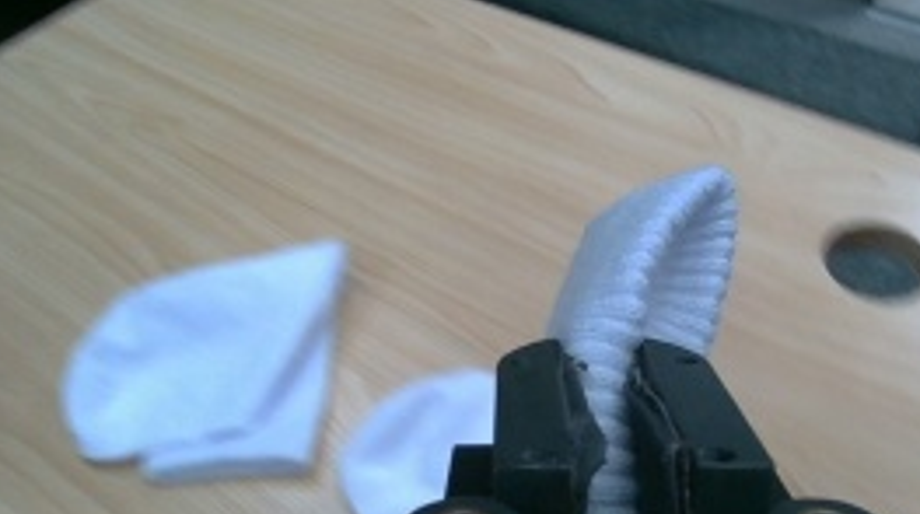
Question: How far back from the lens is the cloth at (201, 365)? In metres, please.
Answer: I'd estimate 0.327 metres.

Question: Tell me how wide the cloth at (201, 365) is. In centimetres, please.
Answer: It's about 11.6 centimetres across.

